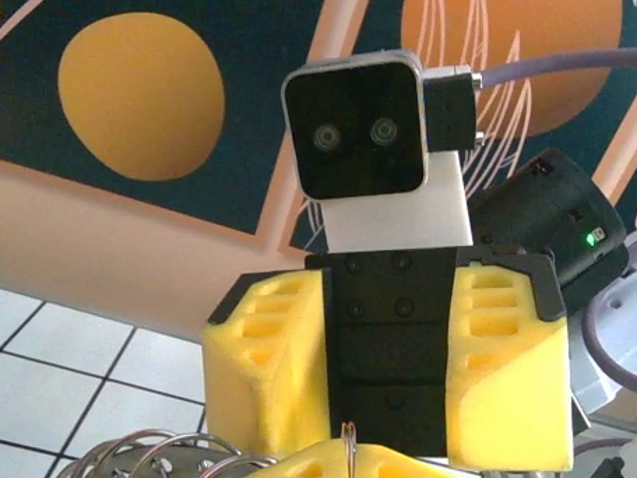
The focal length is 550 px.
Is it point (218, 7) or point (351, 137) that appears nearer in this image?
point (351, 137)

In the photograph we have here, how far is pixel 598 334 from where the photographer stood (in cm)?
27.0

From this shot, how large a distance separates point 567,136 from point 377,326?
524 mm

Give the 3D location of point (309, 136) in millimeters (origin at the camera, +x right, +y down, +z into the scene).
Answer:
(-3, -33, 179)

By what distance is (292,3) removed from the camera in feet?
1.862

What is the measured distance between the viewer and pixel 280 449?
0.362ft

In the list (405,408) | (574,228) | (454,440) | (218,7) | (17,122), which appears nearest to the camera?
(454,440)

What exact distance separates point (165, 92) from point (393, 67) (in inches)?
19.20

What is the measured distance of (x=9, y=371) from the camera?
0.504 meters

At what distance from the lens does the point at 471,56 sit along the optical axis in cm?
58.2

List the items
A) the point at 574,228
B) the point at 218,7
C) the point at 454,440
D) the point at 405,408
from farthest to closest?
the point at 218,7
the point at 574,228
the point at 405,408
the point at 454,440

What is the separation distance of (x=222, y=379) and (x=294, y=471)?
0.049 metres

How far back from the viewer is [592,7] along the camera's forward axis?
22.05 inches

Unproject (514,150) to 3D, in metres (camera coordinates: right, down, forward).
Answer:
(0.222, -0.100, 0.620)

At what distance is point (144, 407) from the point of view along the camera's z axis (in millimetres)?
513

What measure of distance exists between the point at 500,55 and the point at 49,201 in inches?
20.88

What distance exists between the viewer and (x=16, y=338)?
1.782 ft

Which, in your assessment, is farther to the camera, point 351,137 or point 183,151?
point 183,151

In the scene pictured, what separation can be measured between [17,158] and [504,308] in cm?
64.5

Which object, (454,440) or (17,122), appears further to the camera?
(17,122)

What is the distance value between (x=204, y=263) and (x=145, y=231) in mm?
78

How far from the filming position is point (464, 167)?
2.059ft

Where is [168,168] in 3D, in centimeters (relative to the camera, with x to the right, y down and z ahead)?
(-17.0, -7.9, 63.9)
